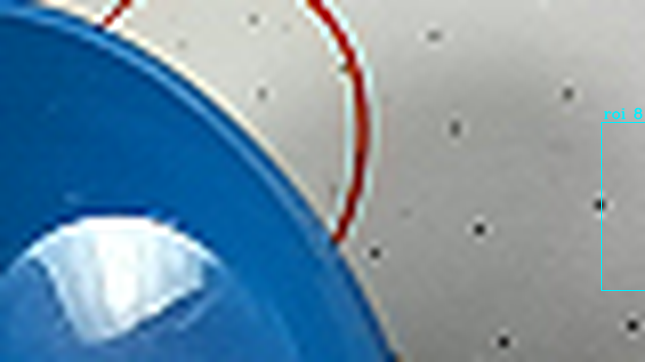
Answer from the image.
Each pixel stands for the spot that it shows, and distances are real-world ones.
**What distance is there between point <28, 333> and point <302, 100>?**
9.4cm

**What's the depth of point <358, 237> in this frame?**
18.6cm

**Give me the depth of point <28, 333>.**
17.5cm

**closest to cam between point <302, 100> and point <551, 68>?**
point <551, 68>

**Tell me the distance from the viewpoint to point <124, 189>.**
14.7cm

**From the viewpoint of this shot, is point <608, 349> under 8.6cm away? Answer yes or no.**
no

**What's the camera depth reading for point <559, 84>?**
17.1cm

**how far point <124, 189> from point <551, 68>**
10.0cm

